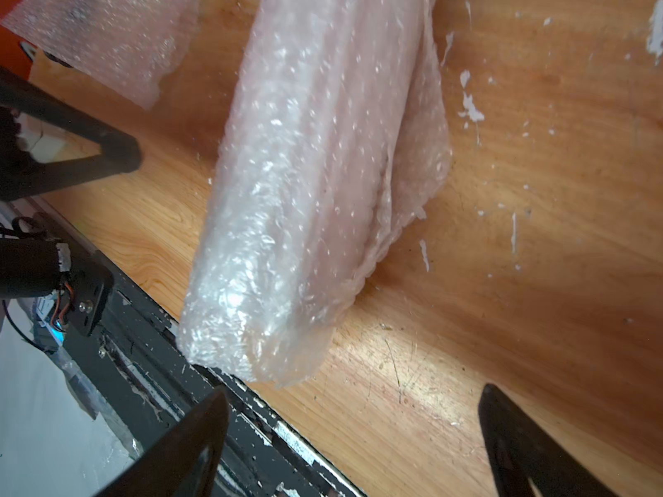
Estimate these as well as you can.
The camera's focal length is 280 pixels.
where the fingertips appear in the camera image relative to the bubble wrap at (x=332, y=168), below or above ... Below.
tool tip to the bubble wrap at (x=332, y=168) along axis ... 6 centimetres.
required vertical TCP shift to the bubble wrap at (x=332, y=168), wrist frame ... Up: 6 centimetres.
